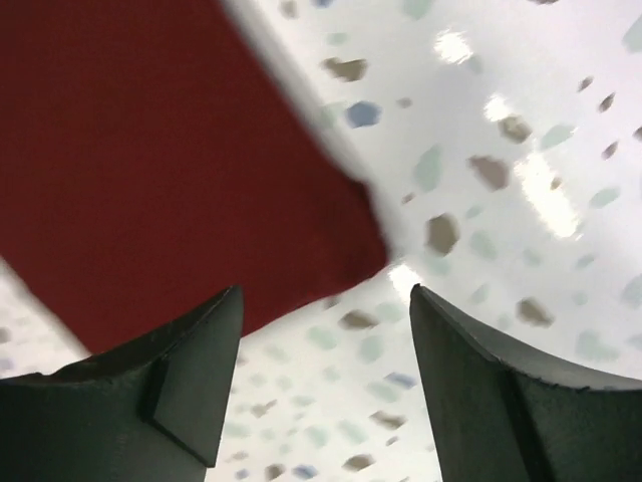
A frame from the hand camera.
**Question:** Tell me the distance from the viewpoint to the spot at (255, 53).
**Answer:** The camera is separated from the spot at (255, 53) by 7.4 inches.

**Question:** How far back from the lens is the maroon t-shirt at (150, 171)?
**Answer:** The range from the camera to the maroon t-shirt at (150, 171) is 8.6 inches.

**Question:** I wonder if the spot at (252, 420) is further away from the camera than the spot at (329, 81).
**Answer:** Yes

**Question:** I want to know how far the spot at (170, 19) is from the camera.
**Answer:** The scene depth at the spot at (170, 19) is 7.3 inches.

**Question:** At what distance from the camera does the spot at (448, 217) appear?
**Answer:** The spot at (448, 217) appears at a camera distance of 7.6 inches.

**Question:** Guess how far the spot at (442, 72) is from the lens.
**Answer:** Relative to the camera, the spot at (442, 72) sits at a depth of 6.7 inches.

**Question:** Quick one: depth of the spot at (255, 372)?
**Answer:** The distance from the camera to the spot at (255, 372) is 10.5 inches.

**Question:** how far the maroon t-shirt at (150, 171) from the spot at (255, 372)
**Answer:** A string stretched from the maroon t-shirt at (150, 171) to the spot at (255, 372) would measure 5.7 inches.

